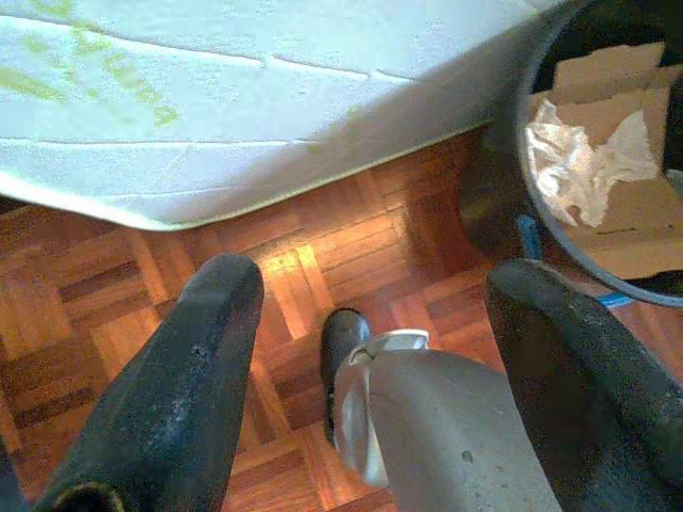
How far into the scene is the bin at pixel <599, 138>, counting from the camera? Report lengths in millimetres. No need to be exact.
478 mm
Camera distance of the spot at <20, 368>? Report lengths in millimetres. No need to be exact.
624 mm
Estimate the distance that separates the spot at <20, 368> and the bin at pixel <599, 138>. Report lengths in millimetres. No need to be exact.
820 mm
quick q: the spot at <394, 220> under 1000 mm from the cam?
yes
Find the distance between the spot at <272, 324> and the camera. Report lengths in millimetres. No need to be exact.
632 mm
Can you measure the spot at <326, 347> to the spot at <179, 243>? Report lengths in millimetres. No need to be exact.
261 mm
